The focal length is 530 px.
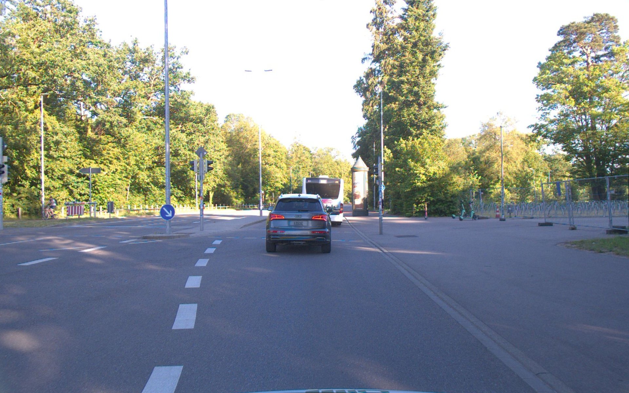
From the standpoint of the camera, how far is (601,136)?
58.5 meters

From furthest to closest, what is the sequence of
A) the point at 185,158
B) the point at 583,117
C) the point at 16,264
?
the point at 185,158 > the point at 583,117 > the point at 16,264

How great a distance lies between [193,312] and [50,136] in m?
45.9

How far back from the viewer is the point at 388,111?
214ft

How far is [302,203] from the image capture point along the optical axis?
47.3ft

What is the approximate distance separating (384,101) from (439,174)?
25.2m

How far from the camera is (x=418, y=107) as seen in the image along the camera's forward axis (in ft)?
196

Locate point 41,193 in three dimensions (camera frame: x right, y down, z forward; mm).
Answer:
(-24220, -34, 46032)

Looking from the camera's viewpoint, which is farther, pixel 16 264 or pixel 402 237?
pixel 402 237

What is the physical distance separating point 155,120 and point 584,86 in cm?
5572

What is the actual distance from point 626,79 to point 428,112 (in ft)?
73.6

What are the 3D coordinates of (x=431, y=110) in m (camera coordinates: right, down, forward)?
(13.52, -9.55, 63.95)

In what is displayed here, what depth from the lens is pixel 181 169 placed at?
77468 millimetres

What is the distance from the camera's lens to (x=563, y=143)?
216ft

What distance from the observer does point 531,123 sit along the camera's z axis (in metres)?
69.5

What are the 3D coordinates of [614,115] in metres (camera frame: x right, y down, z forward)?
(31.05, -7.83, 55.77)

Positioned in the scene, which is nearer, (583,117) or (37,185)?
(37,185)

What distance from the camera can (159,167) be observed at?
222 ft

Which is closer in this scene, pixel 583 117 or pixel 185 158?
pixel 583 117

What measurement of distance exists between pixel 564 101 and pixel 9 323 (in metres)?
65.2

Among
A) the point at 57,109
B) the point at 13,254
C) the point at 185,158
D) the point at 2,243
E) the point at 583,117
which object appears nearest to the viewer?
the point at 13,254

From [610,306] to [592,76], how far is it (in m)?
62.0

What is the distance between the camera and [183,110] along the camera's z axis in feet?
248
